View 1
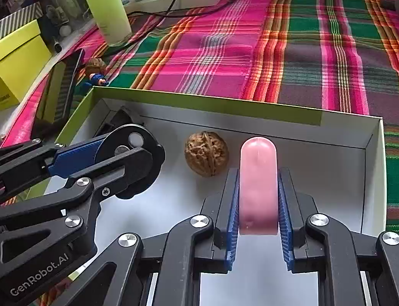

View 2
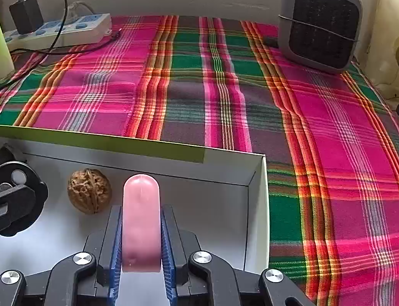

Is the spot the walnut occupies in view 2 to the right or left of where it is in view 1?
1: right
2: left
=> 2
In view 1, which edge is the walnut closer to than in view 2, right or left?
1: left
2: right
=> 2
